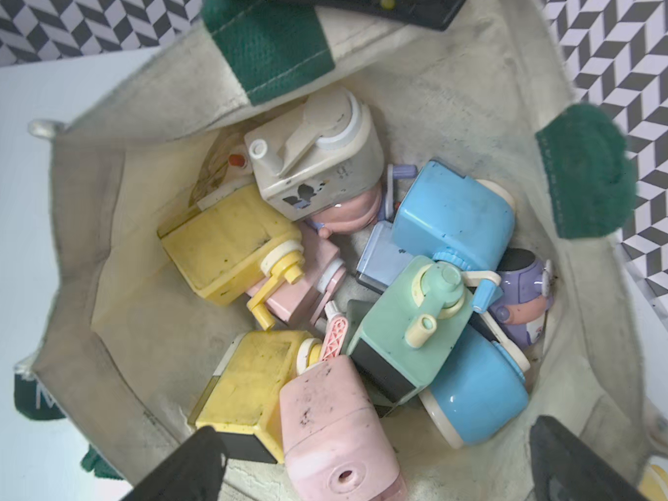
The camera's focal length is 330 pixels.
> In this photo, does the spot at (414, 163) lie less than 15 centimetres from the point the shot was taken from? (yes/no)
No.
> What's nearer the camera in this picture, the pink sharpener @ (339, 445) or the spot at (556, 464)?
The spot at (556, 464).
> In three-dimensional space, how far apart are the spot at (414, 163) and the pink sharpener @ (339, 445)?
About 20.2 centimetres.
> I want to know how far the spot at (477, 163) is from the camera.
About 24.6 centimetres.
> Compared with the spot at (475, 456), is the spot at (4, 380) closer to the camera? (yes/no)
No.
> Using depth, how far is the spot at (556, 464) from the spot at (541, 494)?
About 1.4 centimetres.
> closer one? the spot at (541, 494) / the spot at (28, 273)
The spot at (541, 494).
